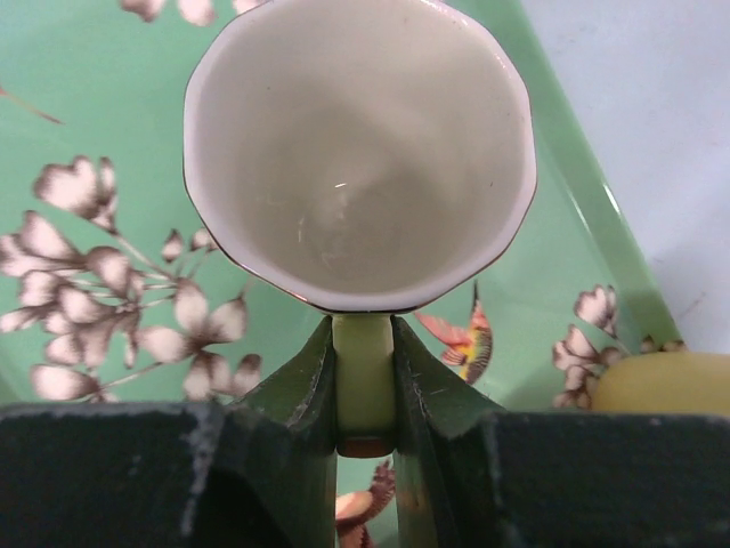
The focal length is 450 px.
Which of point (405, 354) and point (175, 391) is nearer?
point (405, 354)

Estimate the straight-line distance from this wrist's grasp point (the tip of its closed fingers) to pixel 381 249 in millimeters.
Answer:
26

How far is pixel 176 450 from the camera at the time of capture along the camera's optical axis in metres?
0.033

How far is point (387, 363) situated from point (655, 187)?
24.6cm

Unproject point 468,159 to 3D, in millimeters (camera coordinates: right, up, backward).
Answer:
(27, 32, -122)

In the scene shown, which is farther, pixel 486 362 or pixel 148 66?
pixel 486 362

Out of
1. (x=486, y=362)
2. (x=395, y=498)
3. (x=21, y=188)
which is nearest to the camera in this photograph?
(x=395, y=498)

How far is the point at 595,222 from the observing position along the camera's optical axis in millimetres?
252

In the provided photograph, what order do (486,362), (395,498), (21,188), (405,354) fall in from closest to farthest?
(395,498) → (405,354) → (21,188) → (486,362)

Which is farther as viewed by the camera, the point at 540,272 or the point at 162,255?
the point at 540,272

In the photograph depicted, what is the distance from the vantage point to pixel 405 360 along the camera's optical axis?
0.103 metres

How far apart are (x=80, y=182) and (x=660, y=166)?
1.031 ft

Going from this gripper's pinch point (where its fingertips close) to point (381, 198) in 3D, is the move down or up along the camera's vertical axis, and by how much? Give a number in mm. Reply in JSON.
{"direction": "up", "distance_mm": 44}

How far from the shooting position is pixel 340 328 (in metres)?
0.118

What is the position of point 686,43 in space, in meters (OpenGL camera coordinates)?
(0.196, 0.144, -0.273)

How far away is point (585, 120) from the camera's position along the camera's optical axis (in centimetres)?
25.6

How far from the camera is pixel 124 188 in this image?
7.74 inches

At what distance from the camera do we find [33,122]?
0.188 metres

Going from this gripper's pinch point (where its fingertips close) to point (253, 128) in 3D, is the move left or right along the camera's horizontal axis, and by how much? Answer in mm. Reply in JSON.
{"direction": "left", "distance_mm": 29}

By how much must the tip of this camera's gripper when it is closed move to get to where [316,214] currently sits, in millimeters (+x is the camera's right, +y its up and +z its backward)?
(-17, 38, -2)

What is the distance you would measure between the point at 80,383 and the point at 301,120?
0.155m

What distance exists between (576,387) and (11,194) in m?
0.294

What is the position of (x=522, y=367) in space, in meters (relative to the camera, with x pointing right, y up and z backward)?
(0.084, -0.050, -0.244)

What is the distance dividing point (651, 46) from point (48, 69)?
322 mm

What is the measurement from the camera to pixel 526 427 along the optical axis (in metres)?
0.034

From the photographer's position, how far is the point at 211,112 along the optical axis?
0.102 m

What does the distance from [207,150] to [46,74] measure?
0.483ft
